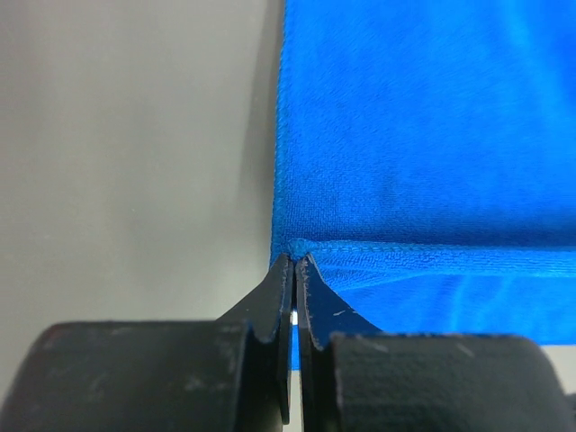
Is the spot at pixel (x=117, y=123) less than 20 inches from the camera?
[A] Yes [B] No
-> A
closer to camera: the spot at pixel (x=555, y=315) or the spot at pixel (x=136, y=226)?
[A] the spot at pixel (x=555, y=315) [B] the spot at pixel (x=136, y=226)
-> B
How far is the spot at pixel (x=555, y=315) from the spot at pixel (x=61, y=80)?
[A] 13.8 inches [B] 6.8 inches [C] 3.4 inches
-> A
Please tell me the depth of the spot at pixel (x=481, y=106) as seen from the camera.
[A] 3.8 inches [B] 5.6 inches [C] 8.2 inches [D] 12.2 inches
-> C
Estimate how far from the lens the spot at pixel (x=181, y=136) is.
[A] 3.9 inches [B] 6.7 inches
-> B
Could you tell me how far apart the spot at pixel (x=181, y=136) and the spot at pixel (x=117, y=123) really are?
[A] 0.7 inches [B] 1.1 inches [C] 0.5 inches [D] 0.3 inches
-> B
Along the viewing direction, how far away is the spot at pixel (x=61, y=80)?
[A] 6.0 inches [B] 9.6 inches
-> A
